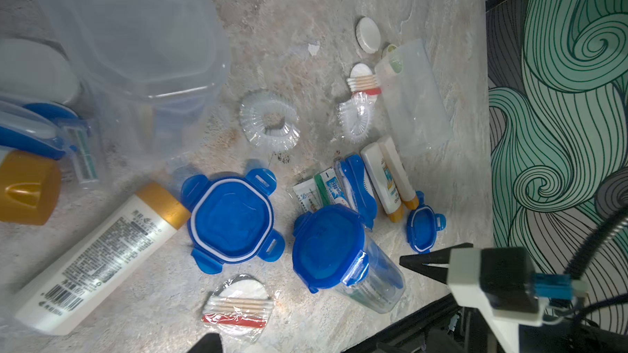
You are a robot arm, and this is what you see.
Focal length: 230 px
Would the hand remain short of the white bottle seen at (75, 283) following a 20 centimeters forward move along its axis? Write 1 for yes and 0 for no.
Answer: 0
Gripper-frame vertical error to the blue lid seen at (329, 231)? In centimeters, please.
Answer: down by 3.8
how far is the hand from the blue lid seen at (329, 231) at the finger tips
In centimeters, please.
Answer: 14.2
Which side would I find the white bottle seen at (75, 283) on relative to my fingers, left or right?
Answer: left
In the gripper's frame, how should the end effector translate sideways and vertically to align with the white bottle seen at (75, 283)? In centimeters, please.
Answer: left by 18.1, then down by 3.6
